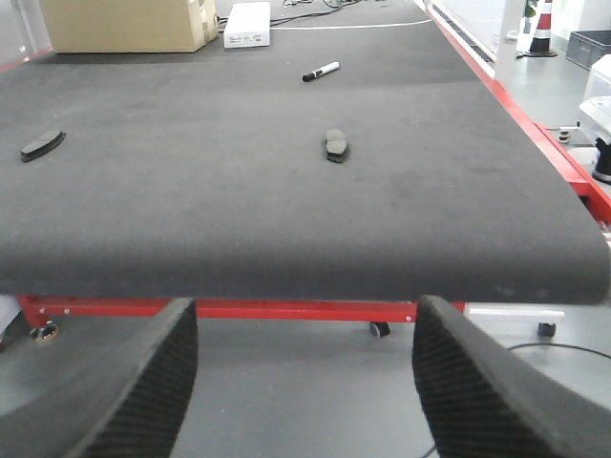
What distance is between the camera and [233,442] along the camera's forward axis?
1.201 metres

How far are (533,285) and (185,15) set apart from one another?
1223 millimetres

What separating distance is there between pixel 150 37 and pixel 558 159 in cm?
118.5

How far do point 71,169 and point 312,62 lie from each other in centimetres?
72.7

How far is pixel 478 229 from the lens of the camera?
558mm

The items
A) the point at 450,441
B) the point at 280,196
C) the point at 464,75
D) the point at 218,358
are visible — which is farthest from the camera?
the point at 218,358

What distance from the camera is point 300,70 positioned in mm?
1205

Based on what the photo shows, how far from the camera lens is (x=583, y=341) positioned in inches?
56.46

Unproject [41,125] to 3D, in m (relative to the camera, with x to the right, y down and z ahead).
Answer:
(-0.515, -0.176, 0.938)

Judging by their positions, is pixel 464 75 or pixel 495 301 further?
pixel 464 75

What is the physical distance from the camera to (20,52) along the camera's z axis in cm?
153.2

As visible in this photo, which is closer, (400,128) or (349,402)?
(400,128)

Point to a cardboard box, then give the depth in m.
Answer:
(123,24), 1.412 m

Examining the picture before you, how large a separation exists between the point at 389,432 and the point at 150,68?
1142 mm

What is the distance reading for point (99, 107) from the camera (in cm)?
101.5

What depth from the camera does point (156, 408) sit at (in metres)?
0.090

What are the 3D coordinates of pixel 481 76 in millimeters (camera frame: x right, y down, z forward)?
(401, -314, 1078)

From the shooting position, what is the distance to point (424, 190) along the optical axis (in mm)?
638
